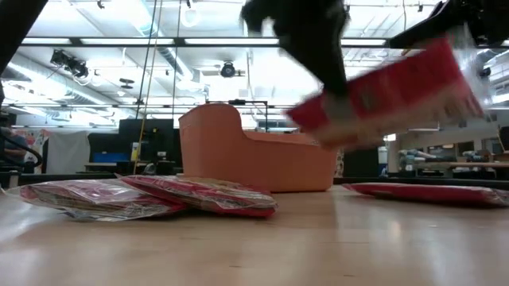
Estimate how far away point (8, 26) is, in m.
0.345
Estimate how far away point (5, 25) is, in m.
0.342
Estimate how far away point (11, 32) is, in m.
0.351
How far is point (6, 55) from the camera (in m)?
0.364
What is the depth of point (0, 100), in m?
0.381
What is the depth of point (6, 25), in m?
0.343
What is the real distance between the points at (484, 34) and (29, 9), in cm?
53.4
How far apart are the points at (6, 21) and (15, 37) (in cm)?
2.4
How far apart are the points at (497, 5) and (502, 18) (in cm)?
1.2
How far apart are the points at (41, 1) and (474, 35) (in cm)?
53.4
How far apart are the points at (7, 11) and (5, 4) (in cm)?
0.9
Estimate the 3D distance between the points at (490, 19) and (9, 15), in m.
0.547
